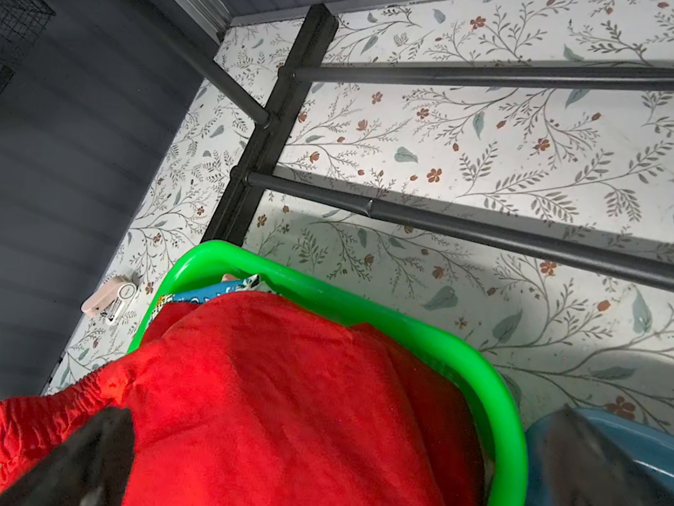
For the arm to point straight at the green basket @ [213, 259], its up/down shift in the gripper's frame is 16.6cm down.
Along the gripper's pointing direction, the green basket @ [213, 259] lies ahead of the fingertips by 29.9cm.
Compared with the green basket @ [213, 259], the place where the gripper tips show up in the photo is lower.
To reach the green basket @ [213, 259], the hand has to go left.
